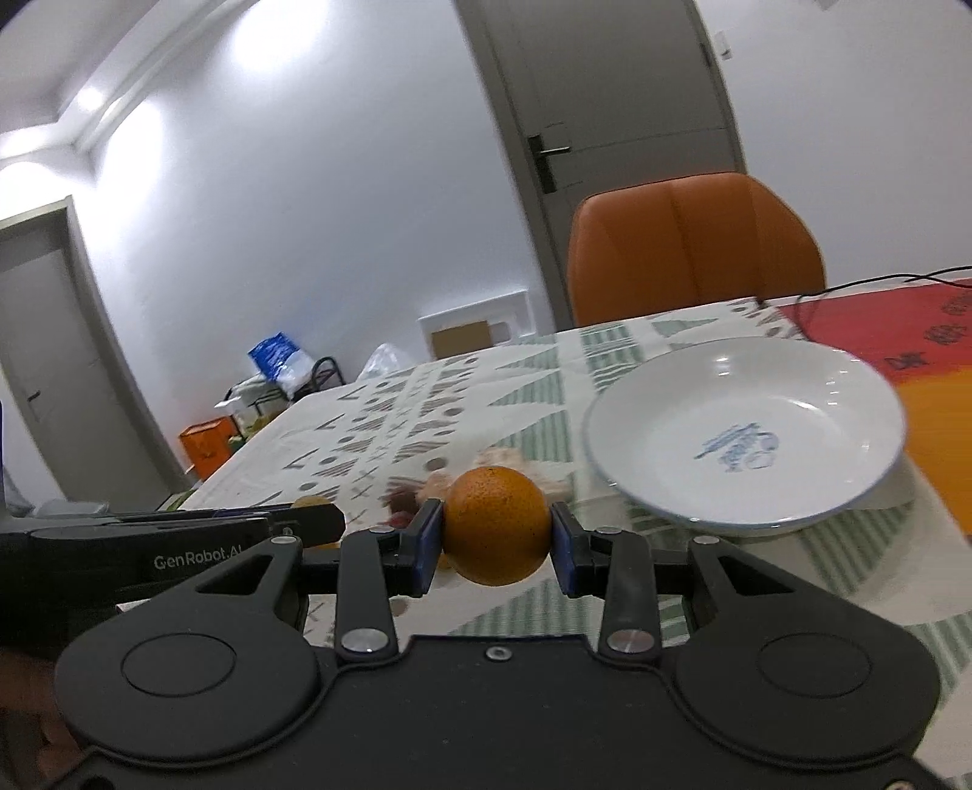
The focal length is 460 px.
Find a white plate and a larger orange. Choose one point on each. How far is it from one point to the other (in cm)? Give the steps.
White plate: at (740, 434), depth ≈ 27.7 cm
Larger orange: at (497, 516), depth ≈ 12.0 cm
Offset across the image ≈ 16.5 cm
Depth offset = 27.7 - 12.0 = 15.7 cm
Distance = √(offset across the image² + depth offset²) = √(16.5² + 15.7²) = 22.8 cm
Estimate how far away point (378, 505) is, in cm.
34.2
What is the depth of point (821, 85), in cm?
69.8
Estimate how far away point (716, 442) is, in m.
0.280
